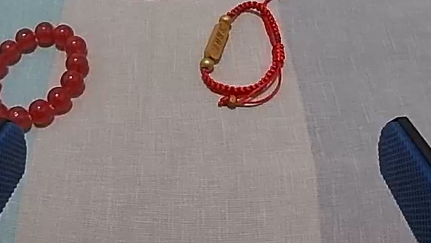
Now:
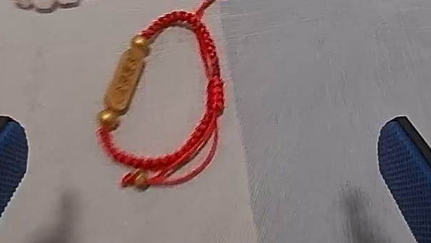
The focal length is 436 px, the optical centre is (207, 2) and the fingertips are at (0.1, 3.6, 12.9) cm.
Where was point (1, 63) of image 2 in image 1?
[120, 30]
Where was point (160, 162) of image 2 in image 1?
[244, 90]
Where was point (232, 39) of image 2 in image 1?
[287, 23]
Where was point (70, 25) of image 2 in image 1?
[172, 8]
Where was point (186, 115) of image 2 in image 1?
[259, 64]
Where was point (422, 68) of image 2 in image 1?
[420, 53]
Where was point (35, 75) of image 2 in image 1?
[149, 39]
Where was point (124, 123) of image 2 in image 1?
[217, 68]
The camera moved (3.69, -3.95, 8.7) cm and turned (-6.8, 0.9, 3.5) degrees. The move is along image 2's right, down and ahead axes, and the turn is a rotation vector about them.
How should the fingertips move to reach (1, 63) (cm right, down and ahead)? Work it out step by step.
In image 1: (120, 30)
Lens distortion: too large to triangulate
Estimated depth ≈ 18.4 cm
Right of the camera ≈ -9.5 cm
Down from the camera ≈ 2.8 cm
Offset = (right, down, depth) − fingertips = (-9.5, 2.8, 18.4) − (0.1, 3.6, 12.9) = (-9.6, -0.8, 5.5) cm
Between the fingers? no
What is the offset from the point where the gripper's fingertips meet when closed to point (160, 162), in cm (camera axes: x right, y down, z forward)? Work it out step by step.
In image 1: (244, 90)
Lens distortion: large, but it has little effect on this depth
With the camera's turn undone = (244, 90) rotated by (6.8, -0.9, -3.5) degrees = (240, 35)
Disparity in y = 35 − 162 = -127 px
Pixels from centre = 35 − 2 = 33 px
Depth = (focal length × move down − pixels from centre × move ahead) ÷ disparity = (436 × (-3.95) − 33 × 8.7) ÷ (-127) = (-1722.2 − 287.1) ÷ (-127) = -2009.3 ÷ (-127) = 15.8 cm
Right of the camera ≈ -1.8 cm
Down from the camera ≈ 6.1 cm
Offset = (right, down, depth) − fingertips = (-1.8, 6.1, 15.8) − (0.1, 3.6, 12.9) = (-1.9, 2.5, 2.9) cm
Between the fingers? no
